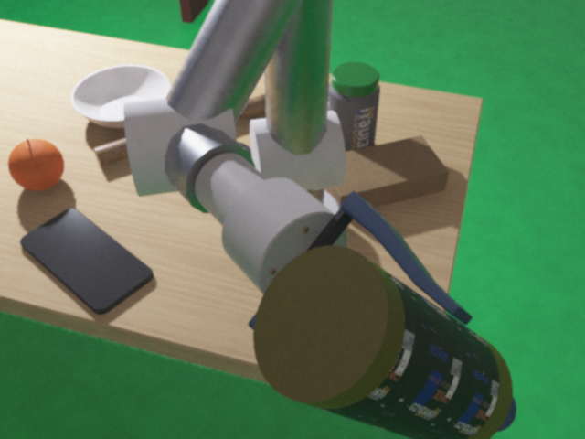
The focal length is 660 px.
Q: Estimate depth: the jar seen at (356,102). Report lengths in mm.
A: 790
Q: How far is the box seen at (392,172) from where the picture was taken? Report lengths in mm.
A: 800
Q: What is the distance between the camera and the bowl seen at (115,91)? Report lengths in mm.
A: 966
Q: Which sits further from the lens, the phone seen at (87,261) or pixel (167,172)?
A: phone seen at (87,261)
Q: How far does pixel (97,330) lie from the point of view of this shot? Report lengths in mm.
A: 695
